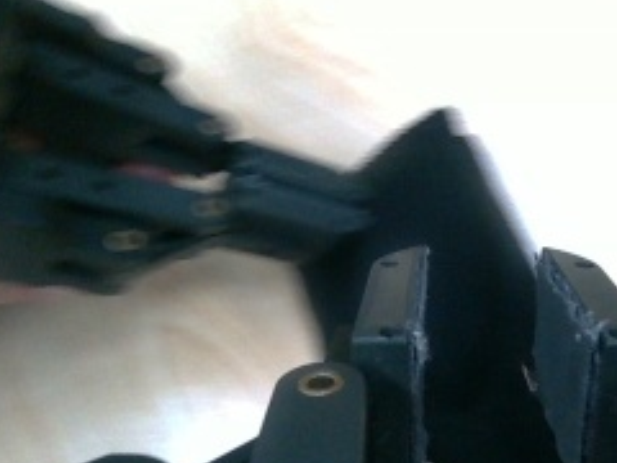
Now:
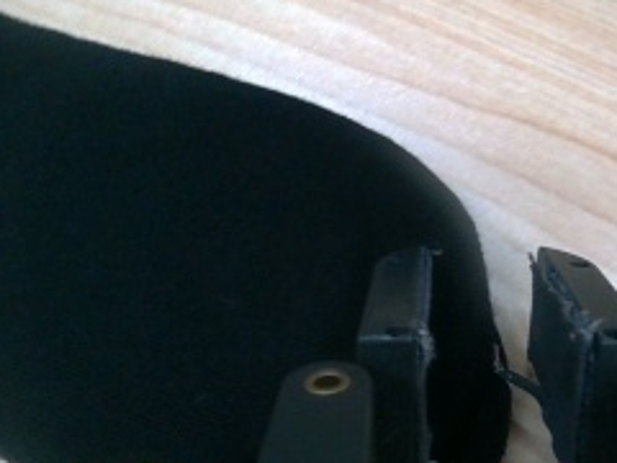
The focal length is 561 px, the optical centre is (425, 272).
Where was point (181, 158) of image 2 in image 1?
out of view
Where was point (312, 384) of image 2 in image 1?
on the gripper
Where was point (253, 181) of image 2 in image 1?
out of view
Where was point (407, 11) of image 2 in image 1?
out of view
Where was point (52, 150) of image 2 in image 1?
out of view
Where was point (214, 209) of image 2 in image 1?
out of view
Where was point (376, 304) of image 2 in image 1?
on the gripper
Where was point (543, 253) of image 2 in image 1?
on the gripper
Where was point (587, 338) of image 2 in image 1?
on the gripper
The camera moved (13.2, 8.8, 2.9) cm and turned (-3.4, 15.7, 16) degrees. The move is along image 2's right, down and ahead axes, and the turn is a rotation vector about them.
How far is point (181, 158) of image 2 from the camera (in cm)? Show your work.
Same point in image 1: out of view, so can't triangulate
Depth ≈ 10.6 cm
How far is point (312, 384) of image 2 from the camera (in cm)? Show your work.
Same point in image 1: it moves with the camera, so can't triangulate
Depth ≈ 6.9 cm
